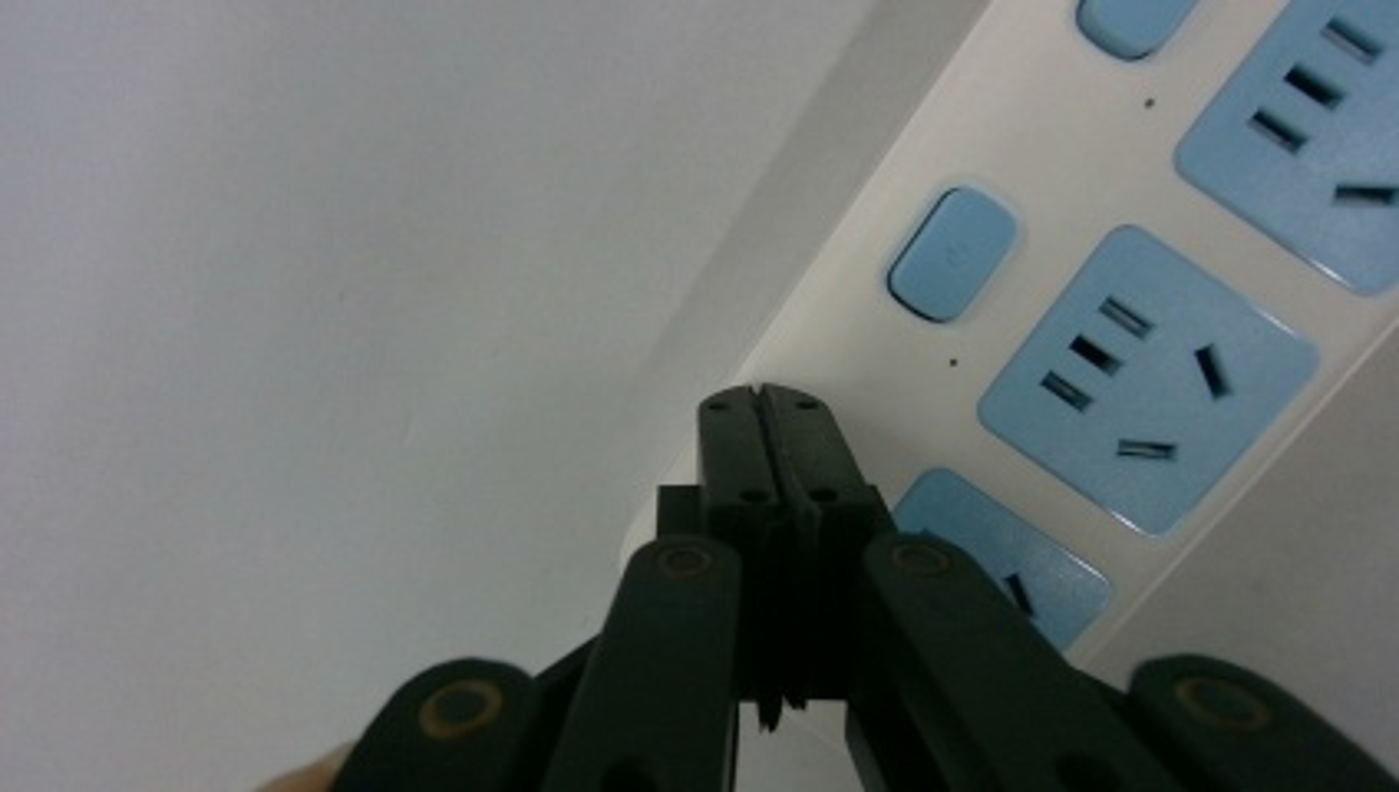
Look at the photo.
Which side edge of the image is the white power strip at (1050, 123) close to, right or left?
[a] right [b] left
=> [a]
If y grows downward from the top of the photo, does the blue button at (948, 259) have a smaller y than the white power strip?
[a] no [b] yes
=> [a]
